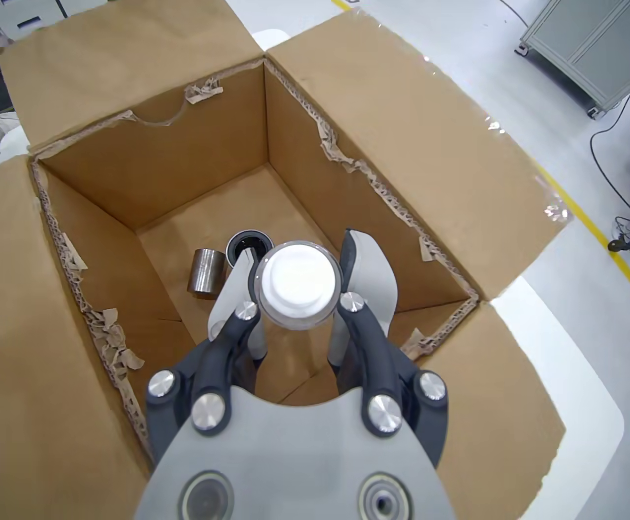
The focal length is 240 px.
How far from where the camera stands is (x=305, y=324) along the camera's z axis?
0.100 meters

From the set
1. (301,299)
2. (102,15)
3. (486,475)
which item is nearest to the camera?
(301,299)

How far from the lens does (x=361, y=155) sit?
19.6 centimetres

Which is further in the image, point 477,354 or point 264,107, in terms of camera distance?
point 264,107

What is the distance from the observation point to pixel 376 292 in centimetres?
9.6

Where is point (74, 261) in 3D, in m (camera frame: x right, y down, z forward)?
(-0.160, 0.008, 0.155)

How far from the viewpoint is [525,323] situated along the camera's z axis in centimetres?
32.4

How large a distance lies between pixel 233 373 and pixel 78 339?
0.126 m

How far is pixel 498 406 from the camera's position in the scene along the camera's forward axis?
0.472ft

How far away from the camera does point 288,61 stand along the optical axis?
8.76 inches

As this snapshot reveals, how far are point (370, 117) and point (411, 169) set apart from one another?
0.197 feet

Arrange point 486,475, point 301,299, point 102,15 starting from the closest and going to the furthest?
point 301,299
point 486,475
point 102,15

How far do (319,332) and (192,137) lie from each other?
26.9 cm

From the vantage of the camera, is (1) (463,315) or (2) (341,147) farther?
(2) (341,147)

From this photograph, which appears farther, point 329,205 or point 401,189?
point 329,205

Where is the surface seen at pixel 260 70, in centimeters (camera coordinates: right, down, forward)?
(-4.6, -18.5, 23.5)

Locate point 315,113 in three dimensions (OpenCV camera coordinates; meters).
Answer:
(0.009, -0.126, 0.212)

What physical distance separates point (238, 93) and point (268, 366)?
0.304 metres

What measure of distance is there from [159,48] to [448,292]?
339mm

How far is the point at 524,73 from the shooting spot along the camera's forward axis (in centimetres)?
170.2

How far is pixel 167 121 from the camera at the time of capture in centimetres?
22.2

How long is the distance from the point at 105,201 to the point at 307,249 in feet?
0.868

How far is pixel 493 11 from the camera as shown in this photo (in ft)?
6.732
